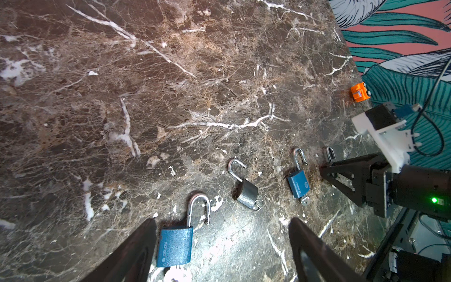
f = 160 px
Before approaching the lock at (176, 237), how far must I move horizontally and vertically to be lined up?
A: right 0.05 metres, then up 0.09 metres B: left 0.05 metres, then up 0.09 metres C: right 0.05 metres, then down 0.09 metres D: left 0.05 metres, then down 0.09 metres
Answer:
D
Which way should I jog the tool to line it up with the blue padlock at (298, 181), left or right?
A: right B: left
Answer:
A
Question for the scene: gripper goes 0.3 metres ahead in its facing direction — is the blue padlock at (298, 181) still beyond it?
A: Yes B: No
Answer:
B
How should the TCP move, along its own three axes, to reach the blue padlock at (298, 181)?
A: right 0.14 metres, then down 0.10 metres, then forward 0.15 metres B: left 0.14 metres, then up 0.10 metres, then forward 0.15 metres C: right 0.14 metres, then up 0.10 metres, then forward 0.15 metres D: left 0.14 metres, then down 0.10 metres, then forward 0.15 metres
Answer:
A
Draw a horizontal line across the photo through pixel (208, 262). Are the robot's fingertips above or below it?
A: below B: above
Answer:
B
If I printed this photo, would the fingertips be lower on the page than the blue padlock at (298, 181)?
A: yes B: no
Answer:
A
